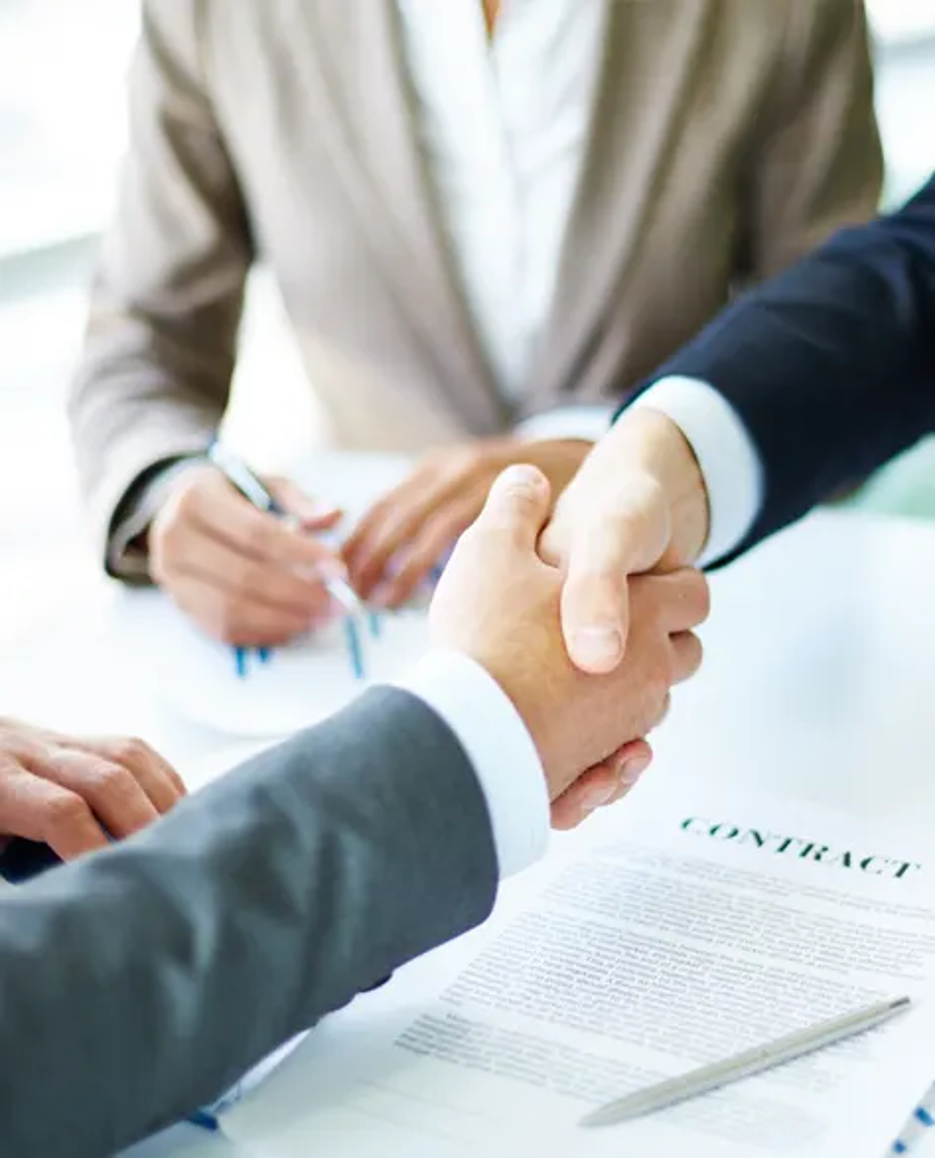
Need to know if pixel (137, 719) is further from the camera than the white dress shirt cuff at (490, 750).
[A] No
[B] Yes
[B] Yes
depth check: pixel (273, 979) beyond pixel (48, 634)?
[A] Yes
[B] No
[B] No
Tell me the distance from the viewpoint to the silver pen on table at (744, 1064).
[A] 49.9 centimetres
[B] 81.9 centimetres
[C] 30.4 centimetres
[B] 81.9 centimetres
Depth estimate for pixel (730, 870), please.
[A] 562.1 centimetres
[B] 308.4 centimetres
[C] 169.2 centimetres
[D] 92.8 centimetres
[D] 92.8 centimetres
